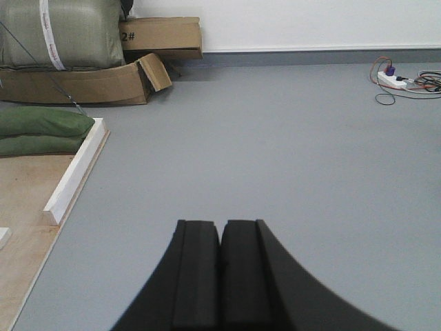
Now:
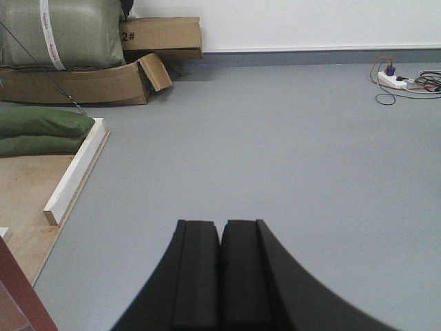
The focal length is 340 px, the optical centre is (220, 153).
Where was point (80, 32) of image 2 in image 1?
[80, 32]
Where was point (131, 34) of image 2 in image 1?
[131, 34]
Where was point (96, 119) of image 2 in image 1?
[95, 119]
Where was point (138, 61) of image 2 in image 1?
[137, 61]
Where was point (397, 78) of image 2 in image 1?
[396, 79]
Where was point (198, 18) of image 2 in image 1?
[197, 19]
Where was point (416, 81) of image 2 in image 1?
[416, 81]
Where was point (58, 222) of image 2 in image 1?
[58, 222]
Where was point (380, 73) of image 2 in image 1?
[379, 73]
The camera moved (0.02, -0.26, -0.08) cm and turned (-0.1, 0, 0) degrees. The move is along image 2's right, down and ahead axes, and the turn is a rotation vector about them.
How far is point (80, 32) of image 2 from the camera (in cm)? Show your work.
In image 1: (80, 32)
Lens distortion: small
Corrected for the turn = (80, 32) rotated by (0.1, 0, 0) degrees = (80, 31)
Parallax in y = 31 - 32 = -1 px, too small to triangulate
Depth ≈ 184.5 cm
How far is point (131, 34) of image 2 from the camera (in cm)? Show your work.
In image 1: (131, 34)
Lens distortion: small
Corrected for the turn = (131, 34) rotated by (0.1, 0, 0) degrees = (131, 33)
Parallax in y = 33 - 34 = -1 px, too small to triangulate
Depth ≈ 215.1 cm
